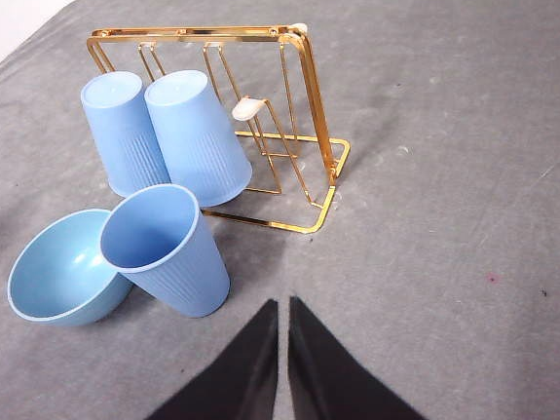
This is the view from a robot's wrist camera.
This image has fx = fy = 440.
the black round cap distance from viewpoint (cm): Not in view.
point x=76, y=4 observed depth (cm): 95.9
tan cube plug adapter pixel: No tan cube plug adapter visible.
